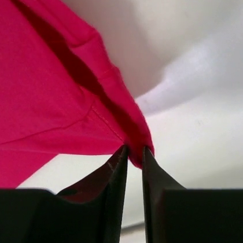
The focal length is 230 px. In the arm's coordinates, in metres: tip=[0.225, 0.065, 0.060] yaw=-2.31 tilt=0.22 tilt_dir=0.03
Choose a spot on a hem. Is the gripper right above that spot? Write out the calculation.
Hem: pixel (116, 91)
Spot straight below the gripper: (140, 128)
Gap right in the image ~ -0.020 m
Gap up in the image ~ 0.020 m
Image right, in the arm's axes = (cos(yaw), sin(yaw)) = (cos(-2.31), sin(-2.31)) = (-0.674, -0.739)
Image up, in the arm's axes = (-sin(yaw), cos(yaw)) = (0.739, -0.674)
Move = gap right * image right + gap up * image up = -0.020 * (-0.674, -0.739) + 0.020 * (0.739, -0.674) = (0.028, 0.001) m
Goal = tip + move = (0.225, 0.065) + (0.028, 0.001) = (0.253, 0.066) m
Distance to move = sqrt(0.028**2 + 0.001**2) = 0.028 m
Lined up (within 0.02 m)? 0.028 >= 0.02, so no
